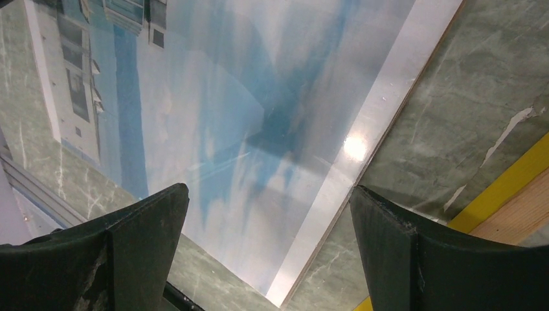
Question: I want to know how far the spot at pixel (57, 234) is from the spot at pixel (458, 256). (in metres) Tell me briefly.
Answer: Best guess: 0.103m.

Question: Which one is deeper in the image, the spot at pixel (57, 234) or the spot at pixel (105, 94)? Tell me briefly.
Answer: Looks like the spot at pixel (105, 94).

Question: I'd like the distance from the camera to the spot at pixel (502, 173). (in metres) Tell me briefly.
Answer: About 0.120m.

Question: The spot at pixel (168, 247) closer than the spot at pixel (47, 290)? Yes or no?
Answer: no

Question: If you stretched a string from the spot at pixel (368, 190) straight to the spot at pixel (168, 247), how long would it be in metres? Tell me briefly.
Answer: ~0.092m

